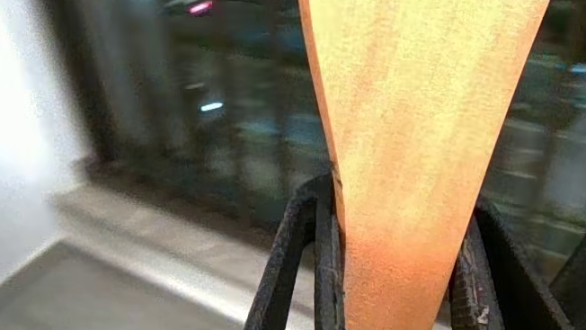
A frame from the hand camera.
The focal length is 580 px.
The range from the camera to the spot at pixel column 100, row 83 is 5 feet.
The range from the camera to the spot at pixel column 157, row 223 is 5 feet.
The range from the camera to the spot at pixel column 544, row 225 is 3 feet.
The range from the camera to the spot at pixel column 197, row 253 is 5 feet.
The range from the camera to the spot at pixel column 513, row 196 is 3 feet.
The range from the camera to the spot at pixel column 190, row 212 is 5 feet.
